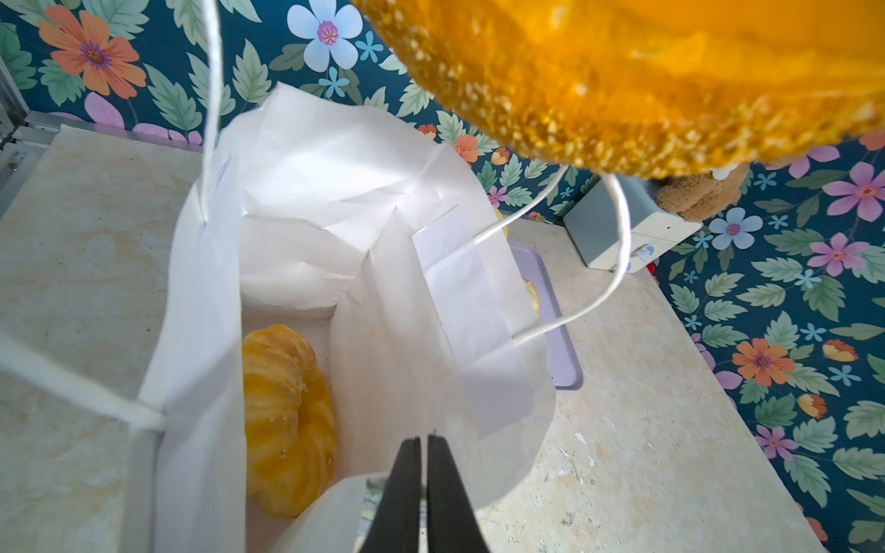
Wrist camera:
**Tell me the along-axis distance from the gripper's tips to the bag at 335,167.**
11.9 centimetres.

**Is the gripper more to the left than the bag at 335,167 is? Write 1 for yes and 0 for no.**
0

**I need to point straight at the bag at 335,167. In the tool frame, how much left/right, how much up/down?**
5.2 centimetres left and 6.2 centimetres up.

